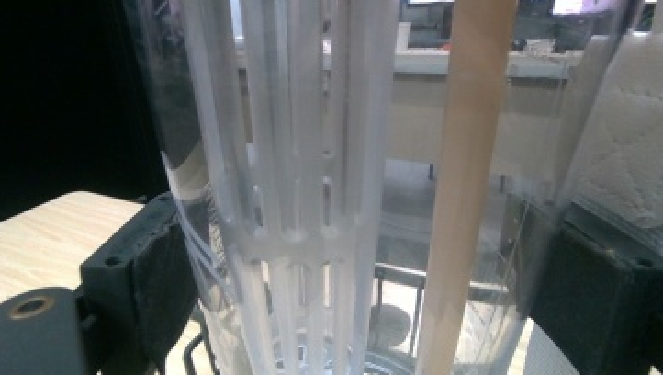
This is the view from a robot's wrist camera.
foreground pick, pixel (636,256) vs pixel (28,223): pixel (636,256)
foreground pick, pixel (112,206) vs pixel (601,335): pixel (601,335)
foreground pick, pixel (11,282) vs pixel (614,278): pixel (614,278)
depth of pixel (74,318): 5.9 cm
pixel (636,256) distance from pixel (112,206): 62.1 cm
